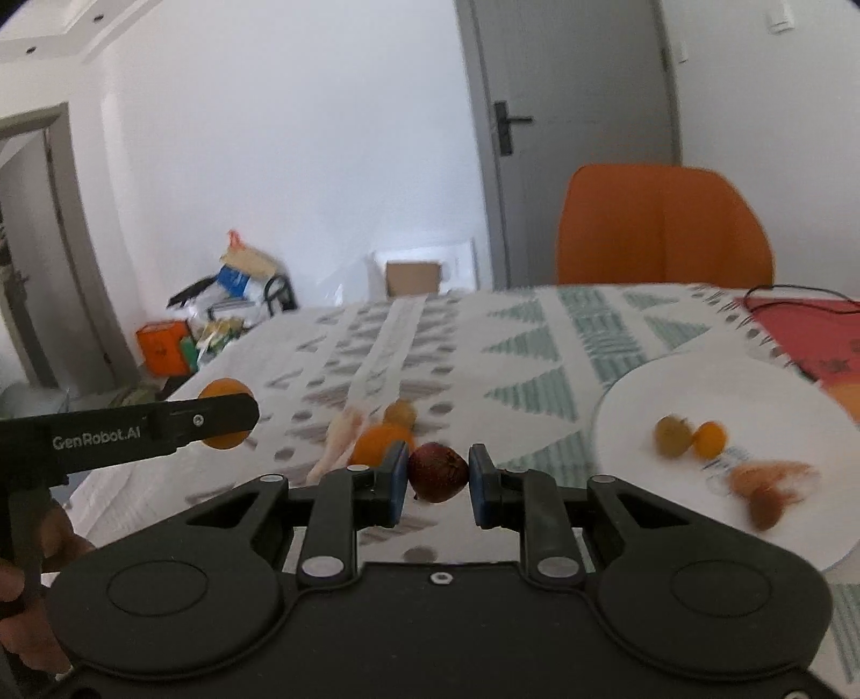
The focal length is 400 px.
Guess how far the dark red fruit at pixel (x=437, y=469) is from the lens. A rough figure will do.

12 cm

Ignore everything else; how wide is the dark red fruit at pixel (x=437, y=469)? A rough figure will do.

2 cm

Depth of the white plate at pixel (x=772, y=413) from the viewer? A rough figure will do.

23 cm

